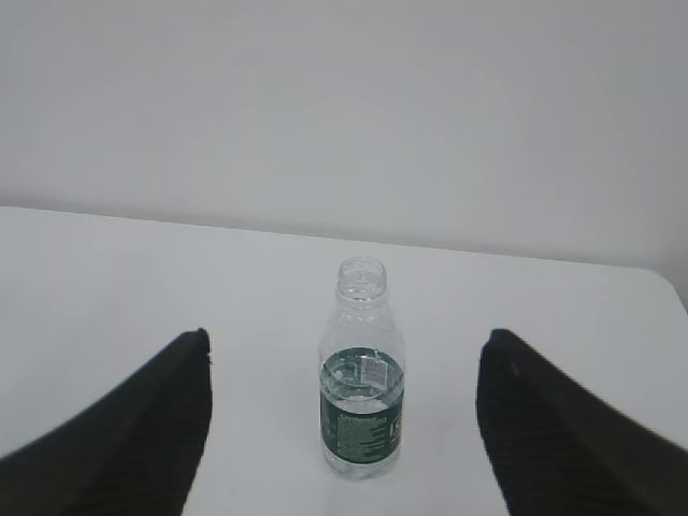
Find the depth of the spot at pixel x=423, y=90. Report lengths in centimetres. 56.1 centimetres
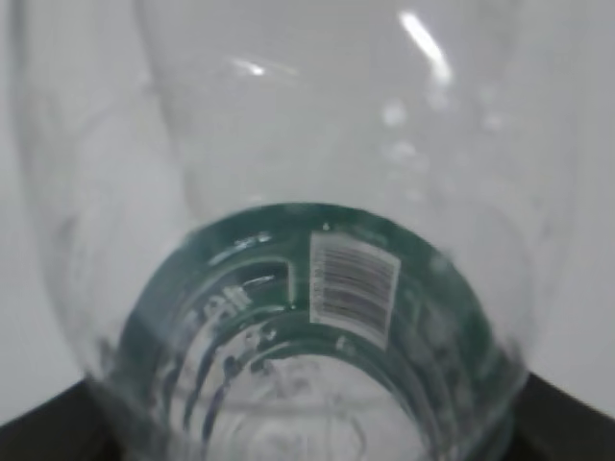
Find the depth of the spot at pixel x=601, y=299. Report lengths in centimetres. 30.2 centimetres
